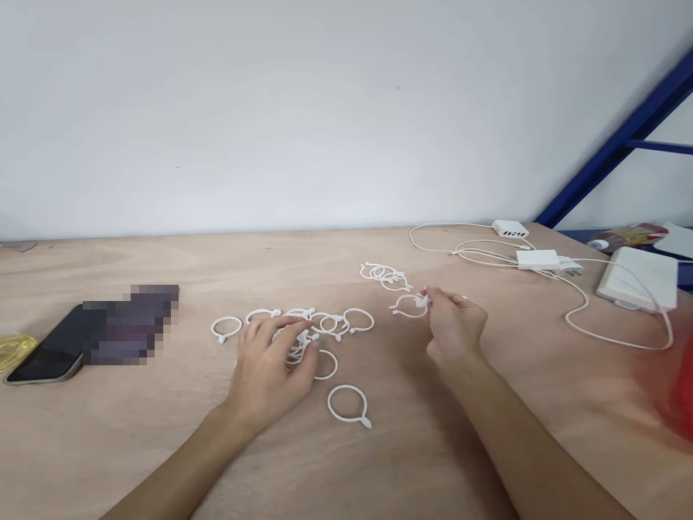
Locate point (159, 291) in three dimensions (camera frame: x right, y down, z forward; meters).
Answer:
(-0.314, 0.070, 0.351)

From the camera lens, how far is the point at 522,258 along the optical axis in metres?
0.55

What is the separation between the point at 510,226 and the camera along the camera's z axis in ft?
2.25

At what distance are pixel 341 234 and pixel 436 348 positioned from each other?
0.40 m

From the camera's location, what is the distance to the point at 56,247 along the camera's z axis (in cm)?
45.5

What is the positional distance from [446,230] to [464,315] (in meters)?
0.43

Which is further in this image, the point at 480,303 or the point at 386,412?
the point at 480,303

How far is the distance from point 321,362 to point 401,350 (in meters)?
0.11

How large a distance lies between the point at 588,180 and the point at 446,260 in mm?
448

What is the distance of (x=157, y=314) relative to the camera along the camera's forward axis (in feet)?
1.14

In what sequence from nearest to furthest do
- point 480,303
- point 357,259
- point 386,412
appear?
point 386,412 < point 480,303 < point 357,259

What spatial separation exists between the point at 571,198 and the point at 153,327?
1.01 meters

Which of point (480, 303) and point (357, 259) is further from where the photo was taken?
point (357, 259)

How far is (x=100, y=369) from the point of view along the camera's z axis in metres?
0.26

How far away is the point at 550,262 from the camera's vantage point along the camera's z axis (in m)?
0.53

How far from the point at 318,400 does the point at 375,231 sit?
48.8 cm

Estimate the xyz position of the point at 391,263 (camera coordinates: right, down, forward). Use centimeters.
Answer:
(8.7, 0.7, 52.5)

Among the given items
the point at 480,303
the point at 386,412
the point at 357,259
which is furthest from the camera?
the point at 357,259

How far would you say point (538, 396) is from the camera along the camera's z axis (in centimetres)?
32.8

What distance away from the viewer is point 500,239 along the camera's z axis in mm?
657

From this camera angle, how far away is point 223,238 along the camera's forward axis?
22.41 inches

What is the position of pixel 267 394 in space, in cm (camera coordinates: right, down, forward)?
(-7.5, 16.6, 22.1)
